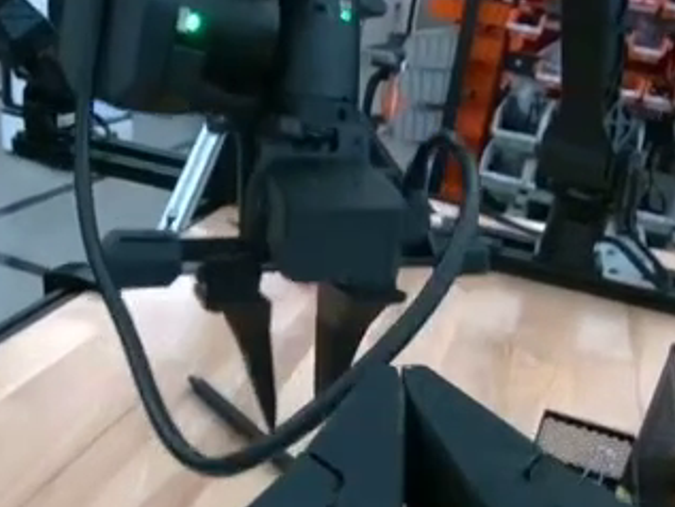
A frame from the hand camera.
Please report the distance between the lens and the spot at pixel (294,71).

about 11.5 in

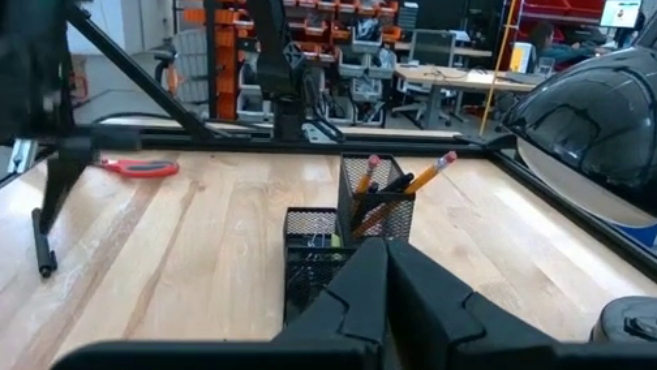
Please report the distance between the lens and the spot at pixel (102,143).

about 13.2 in

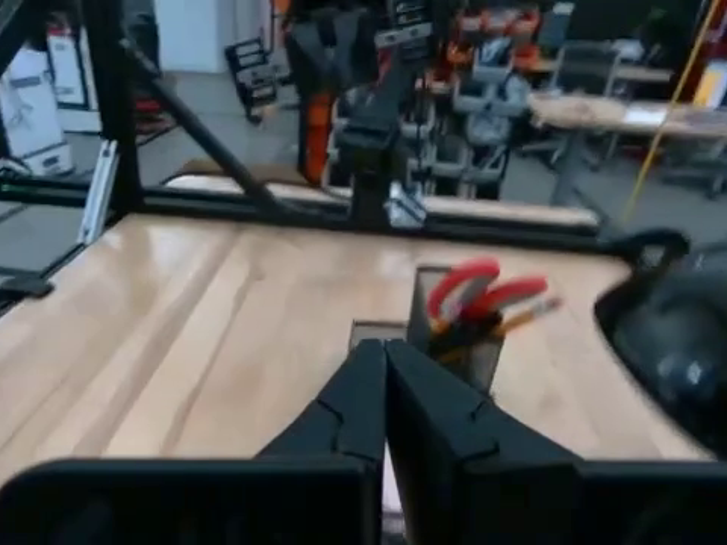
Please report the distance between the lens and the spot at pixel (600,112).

about 87.4 in

